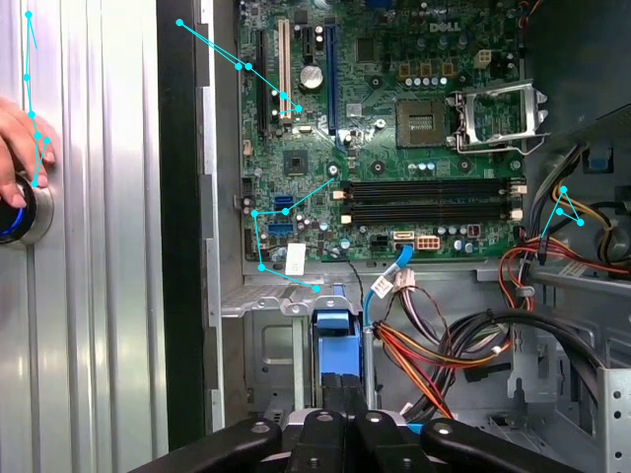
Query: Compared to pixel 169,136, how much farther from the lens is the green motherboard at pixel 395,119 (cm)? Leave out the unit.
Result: 14.9
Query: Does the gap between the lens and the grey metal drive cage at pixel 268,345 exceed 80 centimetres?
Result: No
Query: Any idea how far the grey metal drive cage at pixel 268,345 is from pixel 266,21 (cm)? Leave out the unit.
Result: 29.1
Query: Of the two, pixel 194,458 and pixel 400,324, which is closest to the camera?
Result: pixel 194,458
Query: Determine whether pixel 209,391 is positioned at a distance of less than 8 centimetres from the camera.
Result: No
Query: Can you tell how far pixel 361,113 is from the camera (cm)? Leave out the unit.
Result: 34.0
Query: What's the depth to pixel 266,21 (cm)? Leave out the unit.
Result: 34.2
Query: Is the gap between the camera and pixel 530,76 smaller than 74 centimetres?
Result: Yes
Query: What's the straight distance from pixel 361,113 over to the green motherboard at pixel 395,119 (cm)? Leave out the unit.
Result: 3.0
